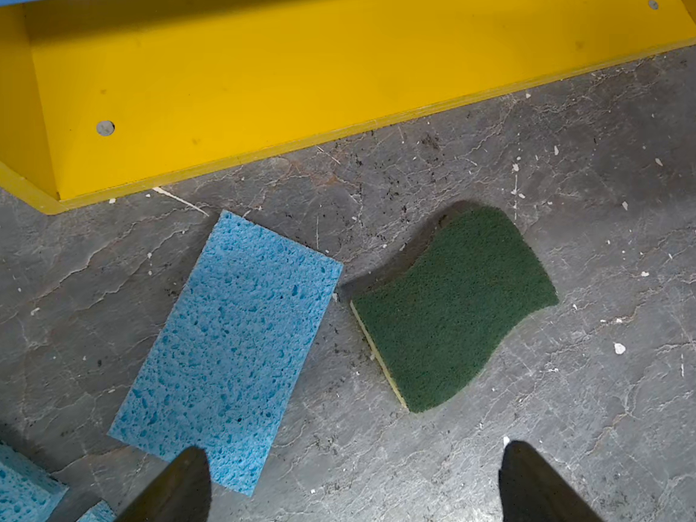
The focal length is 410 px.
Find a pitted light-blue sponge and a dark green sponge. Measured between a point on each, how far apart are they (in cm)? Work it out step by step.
Pitted light-blue sponge: at (210, 390), depth ~ 20.8 cm
Dark green sponge: at (436, 319), depth ~ 22.6 cm
Gap across the image ~ 12.3 cm
Depth gap = 22.6 - 20.8 = 1.8 cm
Straight-line distance = sqrt(gap across the image**2 + depth gap**2) = sqrt(12.3**2 + 1.8**2) = 12.4 cm
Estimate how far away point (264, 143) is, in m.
0.25
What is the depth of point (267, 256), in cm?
23.0
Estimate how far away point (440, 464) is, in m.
0.23
